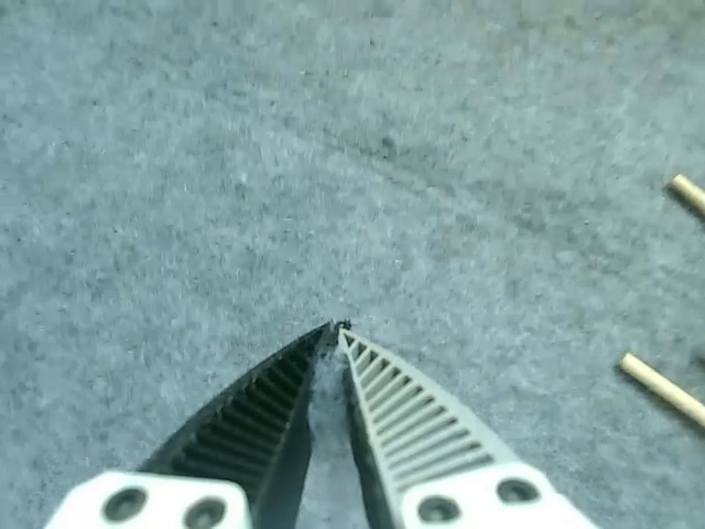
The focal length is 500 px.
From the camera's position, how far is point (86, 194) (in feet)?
0.683

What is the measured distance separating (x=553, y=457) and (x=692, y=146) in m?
0.128

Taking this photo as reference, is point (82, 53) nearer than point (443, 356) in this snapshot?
No

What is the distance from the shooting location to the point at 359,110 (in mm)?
206

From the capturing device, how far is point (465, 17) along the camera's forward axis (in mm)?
212

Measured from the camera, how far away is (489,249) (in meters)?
0.186

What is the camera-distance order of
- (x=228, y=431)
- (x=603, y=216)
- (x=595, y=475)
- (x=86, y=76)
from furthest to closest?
(x=86, y=76)
(x=603, y=216)
(x=595, y=475)
(x=228, y=431)

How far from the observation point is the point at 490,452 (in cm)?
8.5

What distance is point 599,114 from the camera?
0.195 metres

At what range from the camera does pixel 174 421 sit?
0.181 metres

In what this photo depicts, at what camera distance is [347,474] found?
0.147 metres

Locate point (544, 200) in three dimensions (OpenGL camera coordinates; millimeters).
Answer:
(73, 24, -189)

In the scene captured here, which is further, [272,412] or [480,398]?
[480,398]

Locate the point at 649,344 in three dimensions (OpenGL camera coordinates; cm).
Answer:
(10.3, -2.8, -17.3)

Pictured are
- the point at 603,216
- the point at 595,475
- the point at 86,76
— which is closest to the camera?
the point at 595,475

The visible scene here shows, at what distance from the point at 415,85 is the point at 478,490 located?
0.560 ft

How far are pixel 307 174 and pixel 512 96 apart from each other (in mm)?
88

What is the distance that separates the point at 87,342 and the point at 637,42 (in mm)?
248

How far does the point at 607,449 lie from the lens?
166 millimetres

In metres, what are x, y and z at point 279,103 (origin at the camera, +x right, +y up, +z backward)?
(-0.031, 0.068, -0.211)

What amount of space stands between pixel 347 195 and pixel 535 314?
0.274 feet

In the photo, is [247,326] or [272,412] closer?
[272,412]
